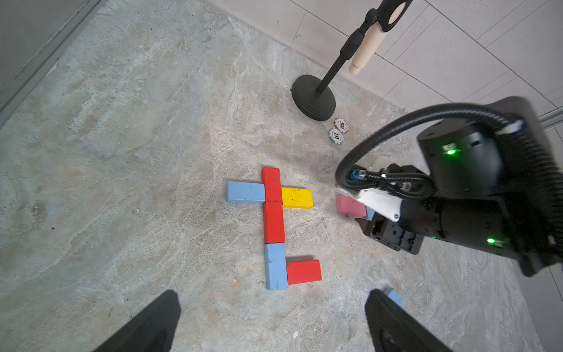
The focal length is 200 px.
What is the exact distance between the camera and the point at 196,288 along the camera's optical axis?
0.252 metres

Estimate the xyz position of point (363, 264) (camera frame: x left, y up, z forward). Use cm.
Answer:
(-16.7, -14.1, 36.4)

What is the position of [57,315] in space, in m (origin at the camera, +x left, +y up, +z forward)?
(0.219, -0.124, 0.197)

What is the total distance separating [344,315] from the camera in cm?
31.7

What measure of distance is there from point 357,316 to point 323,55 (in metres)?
0.583

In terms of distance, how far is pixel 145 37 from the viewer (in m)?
0.360

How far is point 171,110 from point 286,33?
37.4 cm

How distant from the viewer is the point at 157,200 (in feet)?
0.891

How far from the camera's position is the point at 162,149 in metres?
0.299

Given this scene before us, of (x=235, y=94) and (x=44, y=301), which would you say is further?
(x=235, y=94)

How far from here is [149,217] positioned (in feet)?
0.856

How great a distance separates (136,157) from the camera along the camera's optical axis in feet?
0.923

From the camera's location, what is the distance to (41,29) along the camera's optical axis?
301 mm

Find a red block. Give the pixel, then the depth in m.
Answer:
[304, 272], 0.301 m

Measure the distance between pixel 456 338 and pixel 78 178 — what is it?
69.3 centimetres

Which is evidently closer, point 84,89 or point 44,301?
point 44,301

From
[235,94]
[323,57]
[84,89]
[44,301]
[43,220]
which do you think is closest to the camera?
[44,301]

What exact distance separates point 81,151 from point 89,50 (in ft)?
0.560
